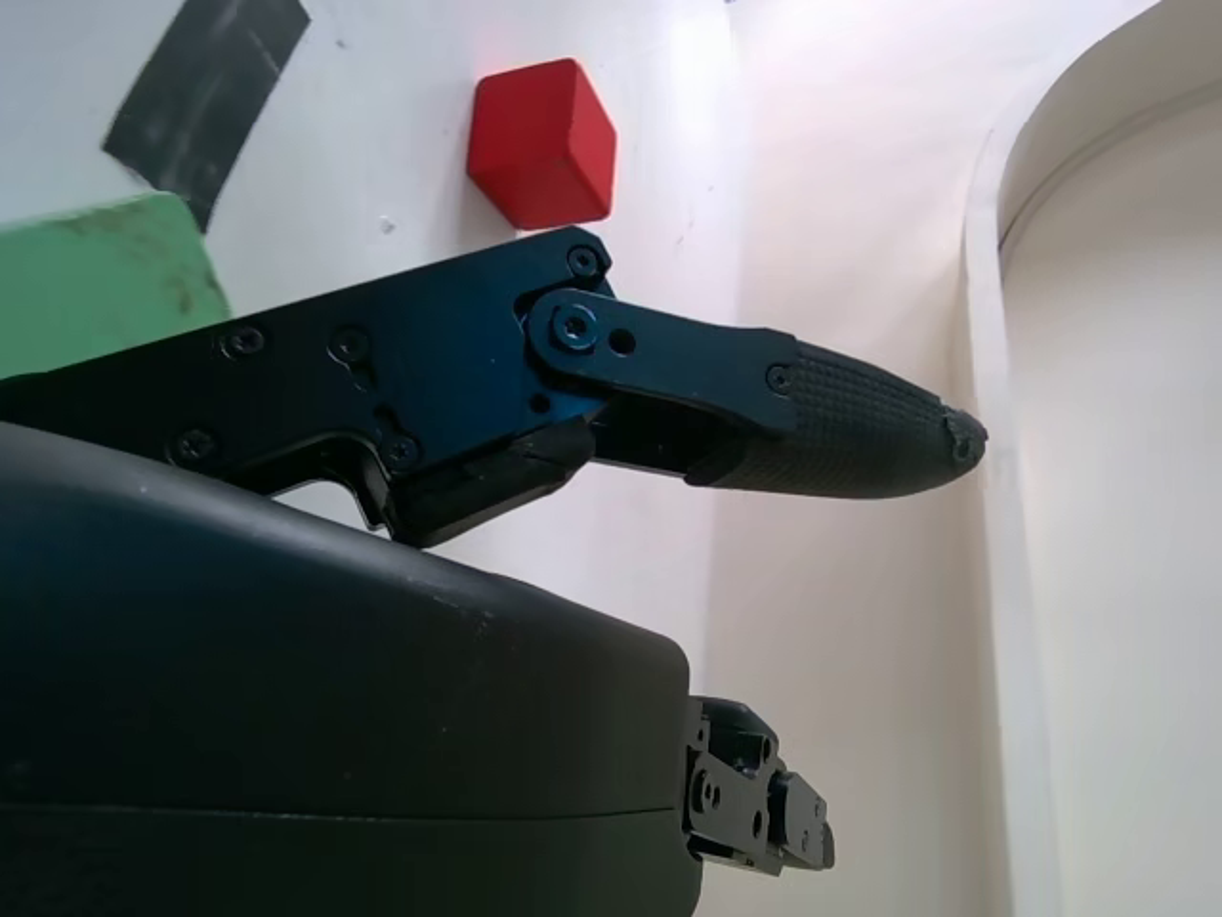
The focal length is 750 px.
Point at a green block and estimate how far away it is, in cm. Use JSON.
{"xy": [100, 281], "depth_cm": 11.3}
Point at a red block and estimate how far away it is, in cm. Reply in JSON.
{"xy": [541, 157], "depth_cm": 29.0}
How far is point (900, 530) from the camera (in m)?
0.668
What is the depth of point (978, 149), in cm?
84.1
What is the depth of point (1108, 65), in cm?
75.6
